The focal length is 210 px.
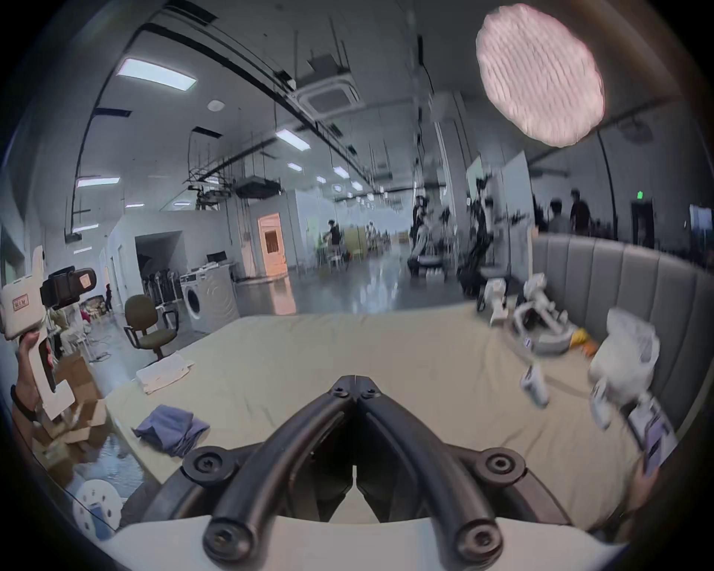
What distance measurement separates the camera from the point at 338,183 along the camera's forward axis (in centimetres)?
736.1

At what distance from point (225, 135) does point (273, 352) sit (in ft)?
24.878

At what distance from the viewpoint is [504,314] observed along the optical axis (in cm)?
75.3

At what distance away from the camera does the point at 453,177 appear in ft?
16.589

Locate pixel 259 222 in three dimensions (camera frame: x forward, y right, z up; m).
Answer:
(7.167, -3.664, 2.363)

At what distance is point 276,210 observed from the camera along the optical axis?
22.846ft

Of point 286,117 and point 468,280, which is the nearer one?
point 468,280

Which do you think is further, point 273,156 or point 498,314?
point 273,156

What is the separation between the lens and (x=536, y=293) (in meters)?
0.748

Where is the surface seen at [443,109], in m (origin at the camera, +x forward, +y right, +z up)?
(3.180, 1.808, 3.703)

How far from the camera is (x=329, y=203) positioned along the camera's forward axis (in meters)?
7.604

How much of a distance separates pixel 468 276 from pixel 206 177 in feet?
23.774

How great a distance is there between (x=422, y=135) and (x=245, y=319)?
7524mm

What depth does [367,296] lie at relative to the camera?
3278 mm

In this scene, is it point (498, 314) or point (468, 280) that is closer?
point (498, 314)

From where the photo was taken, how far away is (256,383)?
622mm

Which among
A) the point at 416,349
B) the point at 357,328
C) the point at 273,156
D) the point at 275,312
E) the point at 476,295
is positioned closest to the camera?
the point at 416,349

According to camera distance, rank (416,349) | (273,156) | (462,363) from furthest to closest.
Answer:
(273,156), (416,349), (462,363)

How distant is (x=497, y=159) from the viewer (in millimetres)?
5240

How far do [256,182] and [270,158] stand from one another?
1.606 meters

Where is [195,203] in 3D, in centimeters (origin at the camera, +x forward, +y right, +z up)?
(613.1, -620.2, 315.2)

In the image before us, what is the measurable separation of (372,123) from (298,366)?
7879 millimetres

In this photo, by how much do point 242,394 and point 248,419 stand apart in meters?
0.124
